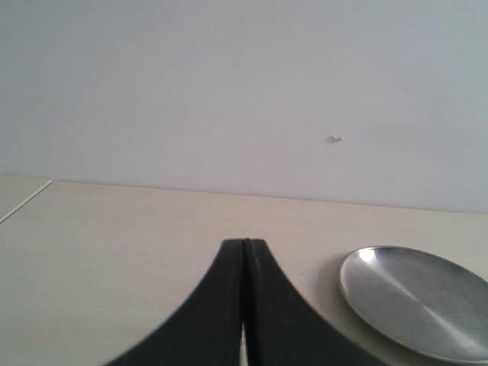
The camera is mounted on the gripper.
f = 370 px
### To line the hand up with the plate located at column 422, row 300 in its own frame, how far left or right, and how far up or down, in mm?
219 millimeters to the right; 245 millimeters down

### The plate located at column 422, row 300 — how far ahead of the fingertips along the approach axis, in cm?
27.6 centimeters

